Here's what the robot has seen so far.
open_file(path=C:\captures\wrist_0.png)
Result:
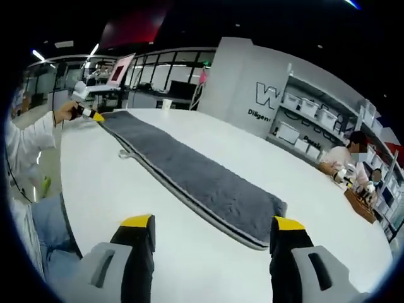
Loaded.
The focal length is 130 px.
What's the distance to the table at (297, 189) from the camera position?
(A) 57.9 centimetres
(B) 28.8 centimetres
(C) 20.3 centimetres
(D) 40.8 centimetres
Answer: (D)
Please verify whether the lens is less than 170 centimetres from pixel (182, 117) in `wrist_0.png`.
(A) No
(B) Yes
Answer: (B)
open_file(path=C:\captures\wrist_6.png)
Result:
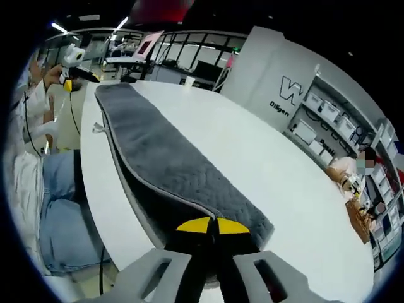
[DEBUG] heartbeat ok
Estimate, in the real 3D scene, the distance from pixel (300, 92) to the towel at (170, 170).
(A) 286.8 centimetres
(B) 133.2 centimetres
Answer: (A)
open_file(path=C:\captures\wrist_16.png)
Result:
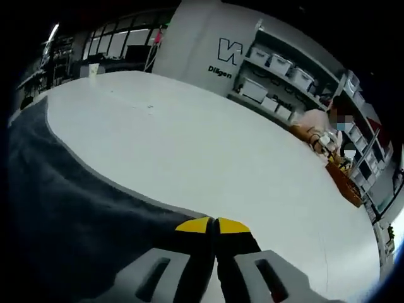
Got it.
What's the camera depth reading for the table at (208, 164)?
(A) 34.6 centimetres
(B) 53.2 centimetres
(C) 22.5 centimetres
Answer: (C)
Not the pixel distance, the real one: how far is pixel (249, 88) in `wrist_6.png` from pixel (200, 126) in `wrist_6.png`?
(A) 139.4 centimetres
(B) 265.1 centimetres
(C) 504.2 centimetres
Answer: (B)
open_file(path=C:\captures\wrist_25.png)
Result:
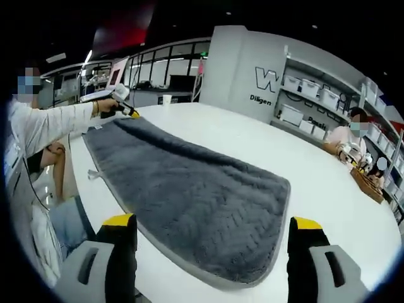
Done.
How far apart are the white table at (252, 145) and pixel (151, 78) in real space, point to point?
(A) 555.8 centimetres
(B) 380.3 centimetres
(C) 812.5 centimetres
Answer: (A)
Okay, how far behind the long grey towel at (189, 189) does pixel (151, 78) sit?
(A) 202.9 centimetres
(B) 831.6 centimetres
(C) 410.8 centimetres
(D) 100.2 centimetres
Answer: (C)
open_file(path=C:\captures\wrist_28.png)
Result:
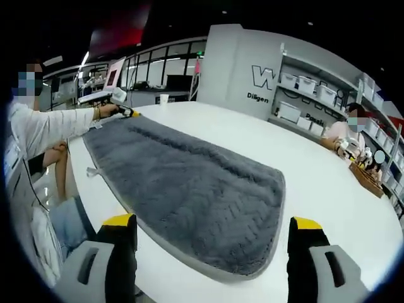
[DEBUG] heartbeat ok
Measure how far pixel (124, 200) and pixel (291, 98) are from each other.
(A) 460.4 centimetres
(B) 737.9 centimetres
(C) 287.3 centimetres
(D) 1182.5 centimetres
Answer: (C)
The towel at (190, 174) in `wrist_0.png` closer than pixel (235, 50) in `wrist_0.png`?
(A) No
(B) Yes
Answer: (B)
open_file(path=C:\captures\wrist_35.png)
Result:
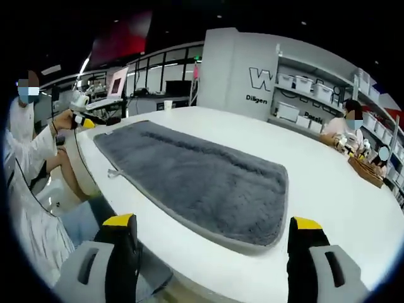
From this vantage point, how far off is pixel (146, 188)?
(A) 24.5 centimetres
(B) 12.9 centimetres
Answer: (A)
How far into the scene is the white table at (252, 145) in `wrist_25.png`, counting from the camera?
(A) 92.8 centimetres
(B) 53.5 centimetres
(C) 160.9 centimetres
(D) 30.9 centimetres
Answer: (B)
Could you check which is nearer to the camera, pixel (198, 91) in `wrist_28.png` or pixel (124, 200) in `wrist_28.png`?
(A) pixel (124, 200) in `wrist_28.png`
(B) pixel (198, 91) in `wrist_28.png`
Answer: (A)
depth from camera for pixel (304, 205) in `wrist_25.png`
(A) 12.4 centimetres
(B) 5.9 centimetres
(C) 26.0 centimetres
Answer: (C)
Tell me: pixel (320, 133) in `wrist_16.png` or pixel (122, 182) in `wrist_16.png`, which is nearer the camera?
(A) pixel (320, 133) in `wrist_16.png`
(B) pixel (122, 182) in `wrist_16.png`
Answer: (B)
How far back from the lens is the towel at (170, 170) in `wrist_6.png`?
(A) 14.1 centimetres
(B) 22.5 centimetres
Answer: (B)
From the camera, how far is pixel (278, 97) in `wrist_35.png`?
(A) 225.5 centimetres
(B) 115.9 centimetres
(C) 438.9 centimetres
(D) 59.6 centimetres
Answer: (A)
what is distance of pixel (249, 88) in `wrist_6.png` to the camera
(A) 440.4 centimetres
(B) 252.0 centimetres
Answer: (B)
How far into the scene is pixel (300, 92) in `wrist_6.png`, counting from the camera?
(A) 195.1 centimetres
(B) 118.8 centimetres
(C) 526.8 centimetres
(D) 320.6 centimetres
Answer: (A)
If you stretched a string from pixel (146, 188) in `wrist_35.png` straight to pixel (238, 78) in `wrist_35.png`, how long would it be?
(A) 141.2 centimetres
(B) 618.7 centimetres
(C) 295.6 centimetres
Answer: (C)
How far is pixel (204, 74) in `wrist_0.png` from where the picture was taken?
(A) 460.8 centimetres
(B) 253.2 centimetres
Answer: (B)
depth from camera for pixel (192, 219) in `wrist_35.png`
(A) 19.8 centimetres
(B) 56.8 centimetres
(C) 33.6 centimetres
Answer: (A)
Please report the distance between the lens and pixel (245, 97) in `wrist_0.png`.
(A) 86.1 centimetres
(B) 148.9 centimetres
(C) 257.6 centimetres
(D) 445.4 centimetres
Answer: (C)
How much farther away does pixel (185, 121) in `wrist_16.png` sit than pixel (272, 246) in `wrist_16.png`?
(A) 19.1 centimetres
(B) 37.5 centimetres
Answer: (A)
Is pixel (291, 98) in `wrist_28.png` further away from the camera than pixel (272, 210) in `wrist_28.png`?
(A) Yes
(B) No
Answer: (A)
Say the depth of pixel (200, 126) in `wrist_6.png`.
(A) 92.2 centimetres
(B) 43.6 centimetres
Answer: (B)
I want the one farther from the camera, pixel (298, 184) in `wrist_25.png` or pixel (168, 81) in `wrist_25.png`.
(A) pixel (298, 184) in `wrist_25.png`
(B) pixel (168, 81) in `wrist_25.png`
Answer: (B)
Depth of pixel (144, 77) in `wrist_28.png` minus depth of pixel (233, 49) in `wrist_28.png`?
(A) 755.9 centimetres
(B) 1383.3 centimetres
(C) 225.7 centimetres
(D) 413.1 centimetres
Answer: (C)
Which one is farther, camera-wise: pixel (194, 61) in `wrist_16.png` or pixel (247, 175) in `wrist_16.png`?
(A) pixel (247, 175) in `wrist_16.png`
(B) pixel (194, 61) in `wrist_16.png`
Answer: (B)
